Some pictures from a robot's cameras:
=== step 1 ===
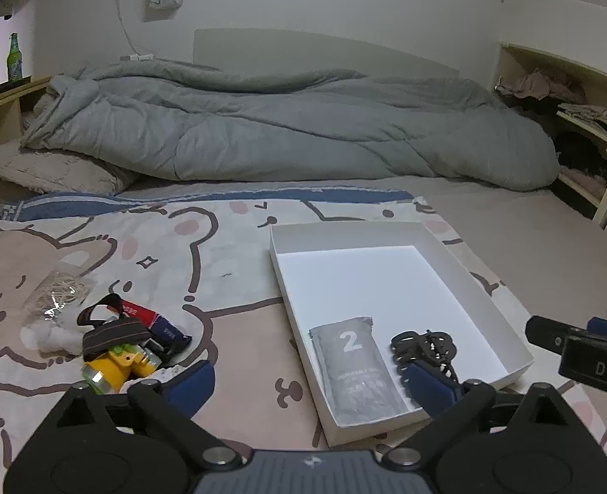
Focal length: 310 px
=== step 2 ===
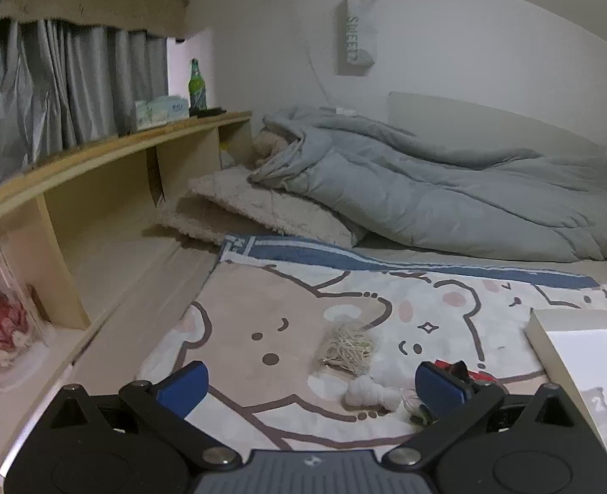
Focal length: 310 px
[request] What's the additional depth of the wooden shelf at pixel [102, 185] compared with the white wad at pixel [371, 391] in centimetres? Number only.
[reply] 41.7
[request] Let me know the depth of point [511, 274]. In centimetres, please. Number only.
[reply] 63.0
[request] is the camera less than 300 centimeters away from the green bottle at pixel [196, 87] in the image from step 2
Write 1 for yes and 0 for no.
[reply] 1
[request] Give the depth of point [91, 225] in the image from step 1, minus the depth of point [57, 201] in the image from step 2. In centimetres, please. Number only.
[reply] -8.7
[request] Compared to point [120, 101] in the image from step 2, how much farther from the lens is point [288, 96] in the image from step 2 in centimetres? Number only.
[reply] 36.9
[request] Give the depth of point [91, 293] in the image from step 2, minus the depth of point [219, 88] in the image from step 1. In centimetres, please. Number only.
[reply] -33.8
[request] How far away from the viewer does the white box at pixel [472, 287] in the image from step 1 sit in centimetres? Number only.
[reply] 41.6
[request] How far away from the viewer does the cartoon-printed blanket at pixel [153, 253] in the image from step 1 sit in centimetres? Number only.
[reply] 47.3
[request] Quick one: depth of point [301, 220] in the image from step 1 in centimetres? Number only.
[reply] 57.5
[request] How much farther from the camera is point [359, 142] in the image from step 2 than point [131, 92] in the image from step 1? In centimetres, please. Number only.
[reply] 20.5
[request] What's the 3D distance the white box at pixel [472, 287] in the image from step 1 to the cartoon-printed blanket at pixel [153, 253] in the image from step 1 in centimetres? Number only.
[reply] 50.2
